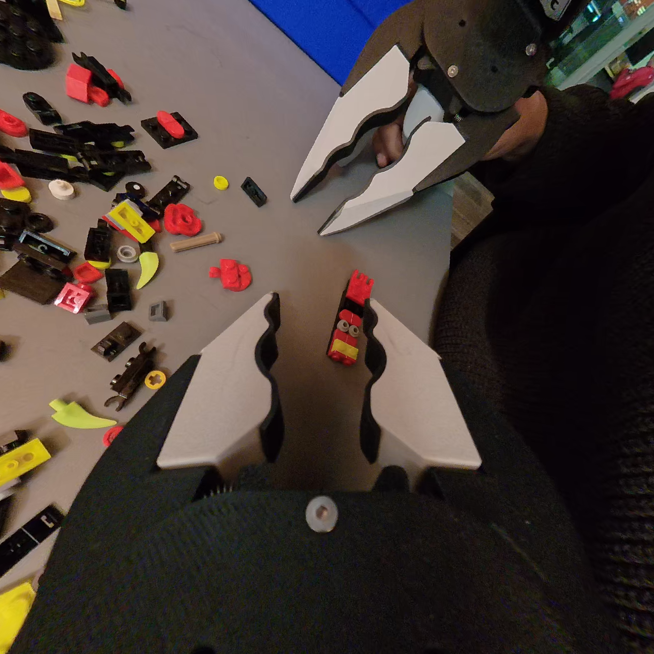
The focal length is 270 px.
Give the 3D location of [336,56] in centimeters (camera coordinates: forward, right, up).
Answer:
(24.6, 0.9, 24.2)

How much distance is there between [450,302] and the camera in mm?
235

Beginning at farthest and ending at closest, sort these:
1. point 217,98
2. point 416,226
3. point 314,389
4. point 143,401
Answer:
point 416,226, point 217,98, point 314,389, point 143,401

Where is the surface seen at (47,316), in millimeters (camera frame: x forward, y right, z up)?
(108, -109, 4)

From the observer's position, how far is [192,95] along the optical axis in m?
0.17

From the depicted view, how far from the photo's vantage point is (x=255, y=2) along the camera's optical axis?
231 millimetres

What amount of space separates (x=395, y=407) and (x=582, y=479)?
0.13m

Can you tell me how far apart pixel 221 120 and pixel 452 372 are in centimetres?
20.7

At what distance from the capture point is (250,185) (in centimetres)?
17.0

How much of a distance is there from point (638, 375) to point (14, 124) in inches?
12.00

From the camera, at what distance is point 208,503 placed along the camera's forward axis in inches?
2.02

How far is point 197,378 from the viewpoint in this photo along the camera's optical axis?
8.5cm

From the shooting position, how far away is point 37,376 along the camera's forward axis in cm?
10.1

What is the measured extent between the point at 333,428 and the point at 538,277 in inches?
8.03

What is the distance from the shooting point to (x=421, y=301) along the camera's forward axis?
9.05 inches

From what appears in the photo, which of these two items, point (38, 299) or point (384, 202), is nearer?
point (38, 299)

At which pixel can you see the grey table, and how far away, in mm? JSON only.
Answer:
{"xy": [247, 88], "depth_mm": 202}

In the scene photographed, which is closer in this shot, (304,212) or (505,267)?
(304,212)
